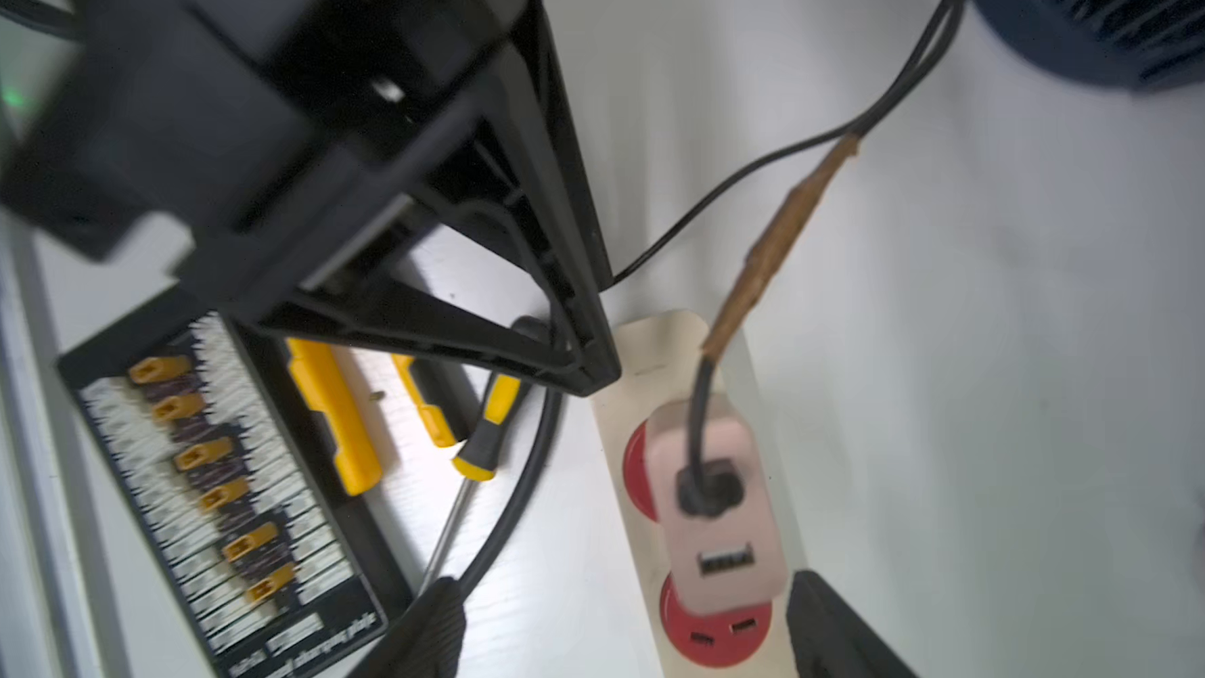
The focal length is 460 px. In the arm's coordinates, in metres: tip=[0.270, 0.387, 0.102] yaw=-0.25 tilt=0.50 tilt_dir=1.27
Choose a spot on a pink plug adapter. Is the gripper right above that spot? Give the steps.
Pink plug adapter: at (725, 551)
Going straight down, the gripper lands at: (619, 508)
Error right in the image ≈ 0.024 m
Error up in the image ≈ 0.005 m, ignoring height (the point only appears below the landing spot because of the viewpoint)
Image right, in the arm's axes = (cos(yaw), sin(yaw)) = (cos(-0.25), sin(-0.25)) = (0.969, -0.247)
Image up, in the arm's axes = (-sin(yaw), cos(yaw)) = (0.247, 0.969)
Move = error right × image right + error up × image up = 0.024 × (0.969, -0.247) + 0.005 × (0.247, 0.969) = (0.024, -0.001) m
Goal = tip + move = (0.270, 0.387) + (0.024, -0.001) = (0.294, 0.386) m
Distance to move = √(0.024² + (-0.001)²) = 0.024 m
Lined up (within 0.02 m)? 0.024 ≥ 0.02, so no
